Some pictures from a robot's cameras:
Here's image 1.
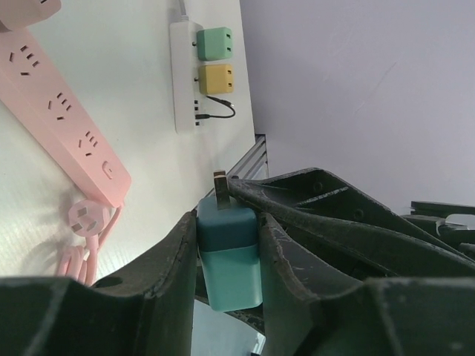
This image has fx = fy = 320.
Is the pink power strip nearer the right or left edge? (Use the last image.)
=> left
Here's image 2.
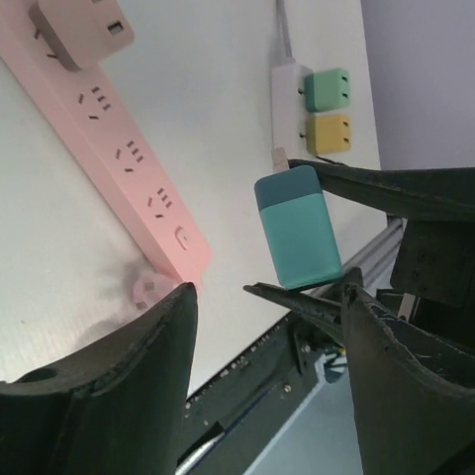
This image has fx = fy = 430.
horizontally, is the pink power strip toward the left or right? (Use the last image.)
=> left
